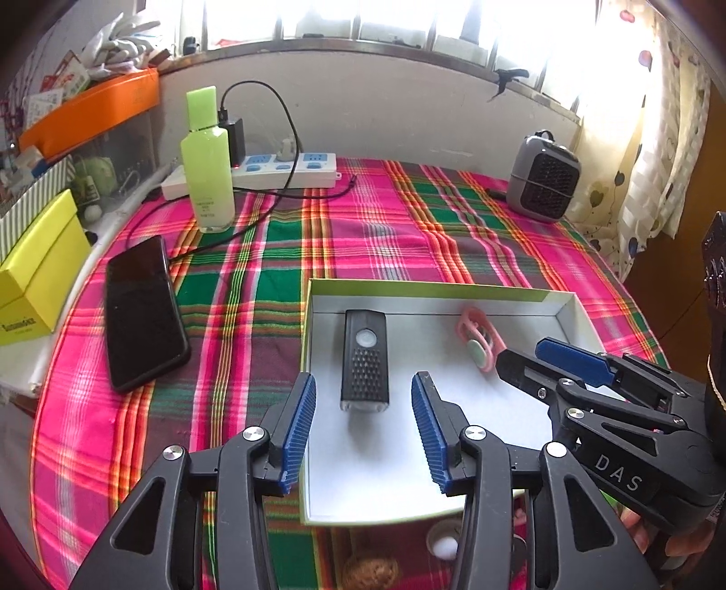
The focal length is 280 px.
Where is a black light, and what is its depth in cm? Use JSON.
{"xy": [364, 358], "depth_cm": 16.2}
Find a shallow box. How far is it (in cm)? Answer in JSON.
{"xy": [563, 313], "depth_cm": 22.4}
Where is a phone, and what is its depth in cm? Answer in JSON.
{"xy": [140, 313], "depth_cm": 17.4}
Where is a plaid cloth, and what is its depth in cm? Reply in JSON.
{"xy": [363, 236], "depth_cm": 27.5}
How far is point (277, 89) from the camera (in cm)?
36.9
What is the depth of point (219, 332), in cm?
18.8
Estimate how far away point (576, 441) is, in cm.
6.6
